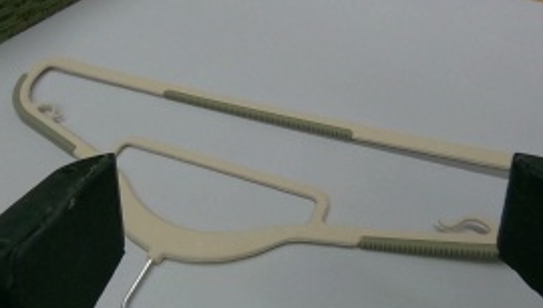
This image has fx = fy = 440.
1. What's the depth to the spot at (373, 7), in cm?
39.4
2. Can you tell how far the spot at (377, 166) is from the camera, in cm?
26.8
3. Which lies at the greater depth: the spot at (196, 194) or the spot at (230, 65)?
spot at (230, 65)
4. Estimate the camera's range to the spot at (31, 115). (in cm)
32.9
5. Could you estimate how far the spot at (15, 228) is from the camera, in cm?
6.7
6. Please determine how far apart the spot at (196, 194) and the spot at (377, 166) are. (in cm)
11.2
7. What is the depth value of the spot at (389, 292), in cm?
21.3
